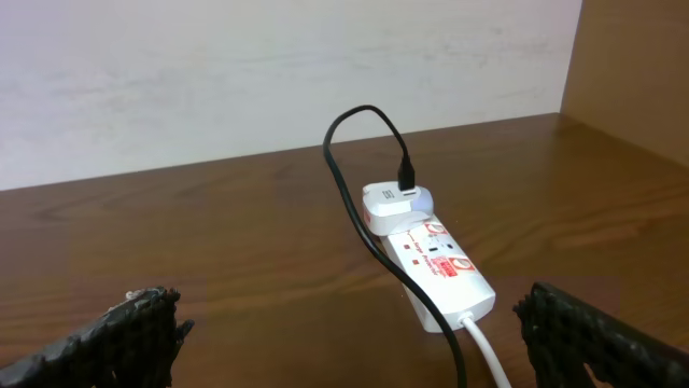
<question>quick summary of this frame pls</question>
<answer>A white power strip with a white plug-in adapter and a black cable sits on a brown surface against a pale wall, with dark gripper fingers at the lower left and right.</answer>
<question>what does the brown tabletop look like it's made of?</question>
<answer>wood or wood-look laminate</answer>
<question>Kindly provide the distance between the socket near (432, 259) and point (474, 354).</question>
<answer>approx. 0.086m</answer>
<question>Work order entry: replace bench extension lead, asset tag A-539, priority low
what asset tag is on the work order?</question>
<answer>A-539</answer>
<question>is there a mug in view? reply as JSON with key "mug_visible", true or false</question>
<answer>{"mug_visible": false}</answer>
